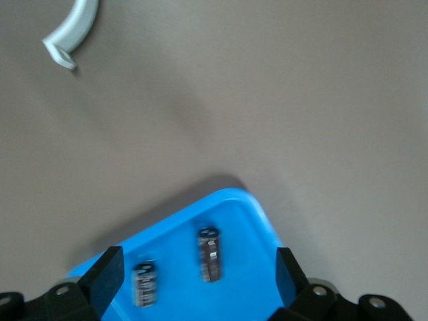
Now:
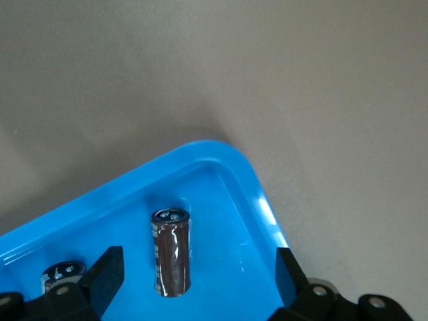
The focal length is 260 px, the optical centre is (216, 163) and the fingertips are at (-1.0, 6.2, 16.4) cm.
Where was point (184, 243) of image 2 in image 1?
[218, 249]
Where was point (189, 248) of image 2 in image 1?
[221, 251]
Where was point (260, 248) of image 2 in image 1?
[267, 251]
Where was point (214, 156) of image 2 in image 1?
[235, 197]
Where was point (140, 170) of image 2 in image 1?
[191, 207]
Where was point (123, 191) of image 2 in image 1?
[181, 220]
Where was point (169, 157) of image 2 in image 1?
[208, 199]
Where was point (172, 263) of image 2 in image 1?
[211, 261]
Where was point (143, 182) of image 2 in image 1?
[192, 214]
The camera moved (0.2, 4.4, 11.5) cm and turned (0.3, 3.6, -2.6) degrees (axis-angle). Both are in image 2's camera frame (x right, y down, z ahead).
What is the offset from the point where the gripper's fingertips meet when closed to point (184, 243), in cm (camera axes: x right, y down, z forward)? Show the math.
Match in image 1: (218, 249)
Lens distortion: small
Without the rotation = (218, 249) rotated by (-0.3, -3.6, 2.6) degrees = (198, 250)
Parallax in x = 198 − 184 = 14 px
Pixels from centre = 198 − 216 = -18 px
Depth = (focal length × move right − pixels from centre × move ahead) / parallax = (260 × 0.2 − (-18) × 11.5) / 14 = (52 − (-207)) / 14 = 259 / 14 = 18.5 cm
Right of the camera = (x − centre x) × depth / focal length = (184 − 216) × 18.5 / 260 = -2.3 cm
Down from the camera = (y − centre y) × depth / focal length = (243 − 163) × 18.5 / 260 = 5.7 cm
From the fingertips = (right, down, depth) − fingertips = (-2.3, 5.7, 18.5) − (-1.0, 6.2, 16.4) = (-1.3, -0.5, 2.1) cm
Between the fingers? no
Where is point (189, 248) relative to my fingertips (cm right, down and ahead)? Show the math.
Match in image 1: (221, 251)
Lens distortion: small
Without the rotation = (221, 251) rotated by (-0.3, -3.6, 2.6) degrees = (201, 252)
Parallax in x = 201 − 189 = 12 px
Pixels from centre = 201 − 216 = -15 px
Depth = (focal length × move right − pixels from centre × move ahead) / parallax = (260 × 0.2 − (-15) × 11.5) / 12 = (52 − (-172.5)) / 12 = 224.5 / 12 = 18.7 cm
Right of the camera = (x − centre x) × depth / focal length = (189 − 216) × 18.7 / 260 = -1.9 cm
Down from the camera = (y − centre y) × depth / focal length = (248 − 163) × 18.7 / 260 = 6.1 cm
From the fingertips = (right, down, depth) − fingertips = (-1.9, 6.1, 18.7) − (-1.0, 6.2, 16.4) = (-0.9, -0.1, 2.3) cm
Between the fingers? no
